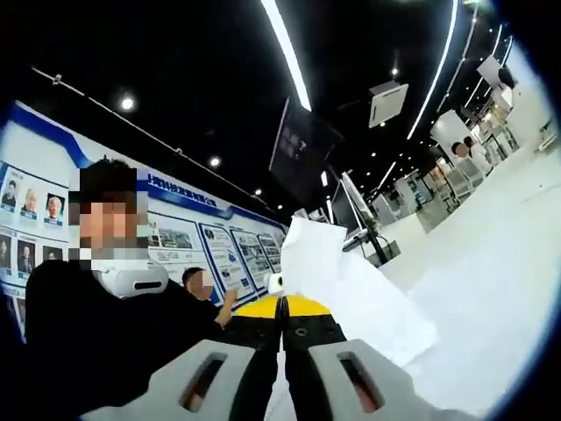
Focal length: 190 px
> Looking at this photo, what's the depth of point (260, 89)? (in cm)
It's roughly 205.0cm from the lens.
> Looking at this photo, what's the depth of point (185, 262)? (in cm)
It's roughly 164.7cm from the lens.
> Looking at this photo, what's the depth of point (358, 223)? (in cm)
It's roughly 71.8cm from the lens.
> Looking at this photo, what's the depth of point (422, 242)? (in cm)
It's roughly 47.9cm from the lens.
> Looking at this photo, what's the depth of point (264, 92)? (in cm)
It's roughly 210.9cm from the lens.
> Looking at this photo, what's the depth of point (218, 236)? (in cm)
It's roughly 253.5cm from the lens.
